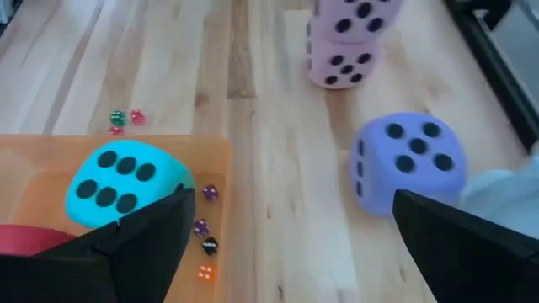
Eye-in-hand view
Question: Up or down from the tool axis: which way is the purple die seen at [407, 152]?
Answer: down

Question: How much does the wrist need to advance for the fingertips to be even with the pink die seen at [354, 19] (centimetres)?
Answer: 20.4 cm

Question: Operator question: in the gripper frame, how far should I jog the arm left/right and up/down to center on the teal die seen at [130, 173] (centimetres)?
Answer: 12.9 cm to the left, then 4.1 cm down

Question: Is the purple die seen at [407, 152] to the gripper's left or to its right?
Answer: right

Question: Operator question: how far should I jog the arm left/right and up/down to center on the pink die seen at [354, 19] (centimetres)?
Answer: 7.3 cm to the right, then 8.5 cm up

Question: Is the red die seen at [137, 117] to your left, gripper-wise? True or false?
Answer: true

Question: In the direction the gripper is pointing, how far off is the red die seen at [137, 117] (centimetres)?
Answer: 24.3 cm

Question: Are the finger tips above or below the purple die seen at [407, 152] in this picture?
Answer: below

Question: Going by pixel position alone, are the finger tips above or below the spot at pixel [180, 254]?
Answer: above

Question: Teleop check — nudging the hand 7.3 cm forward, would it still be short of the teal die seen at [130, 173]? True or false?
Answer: true

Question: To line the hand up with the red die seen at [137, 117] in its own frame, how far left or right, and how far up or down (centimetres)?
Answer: 17.8 cm to the left, then 2.3 cm down

